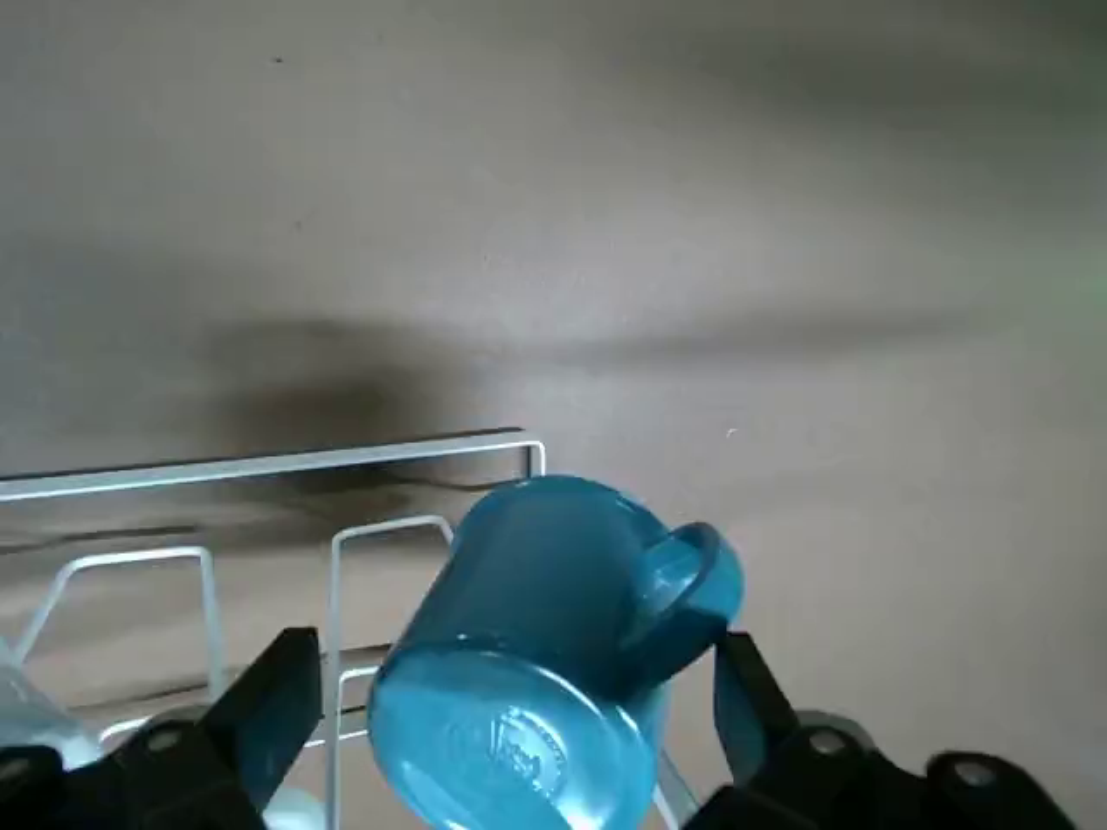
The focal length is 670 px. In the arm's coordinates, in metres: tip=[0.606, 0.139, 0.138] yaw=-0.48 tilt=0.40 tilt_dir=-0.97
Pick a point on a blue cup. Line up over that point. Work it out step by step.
Blue cup: pixel (516, 699)
Where the gripper would land: (521, 641)
Gap right in the picture ~ -0.008 m
Gap up in the picture ~ 0.003 m
Picture right, in the arm's axes = (cos(yaw), sin(yaw)) = (cos(-0.48), sin(-0.48)) = (0.887, -0.462)
Picture up, in the arm's axes = (-sin(yaw), cos(yaw)) = (0.462, 0.887)
Move = gap right * picture right + gap up * picture up = -0.008 * (0.887, -0.462) + 0.003 * (0.462, 0.887) = (-0.006, 0.006) m
Goal = tip + move = (0.606, 0.139) + (-0.006, 0.006) = (0.600, 0.145) m
Length of the move = sqrt((-0.006)**2 + 0.006**2) = 0.008 m
Lined up already (within 0.02 m)? 0.008 < 0.02, so yes
